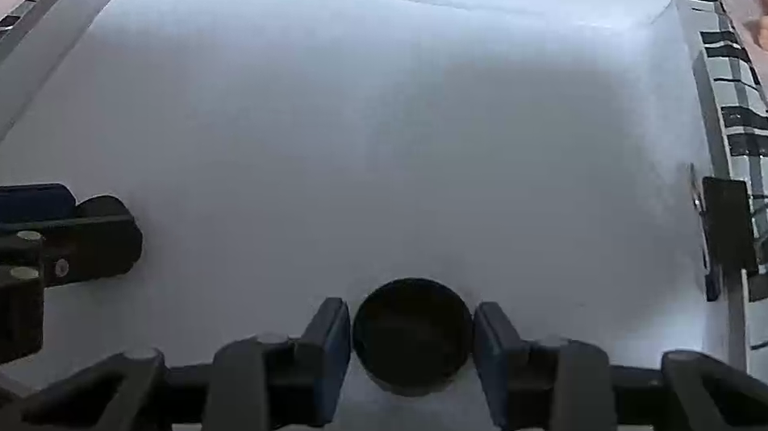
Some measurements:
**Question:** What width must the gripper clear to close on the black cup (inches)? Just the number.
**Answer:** 1.2

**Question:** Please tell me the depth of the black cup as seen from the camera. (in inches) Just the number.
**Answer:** 6.1

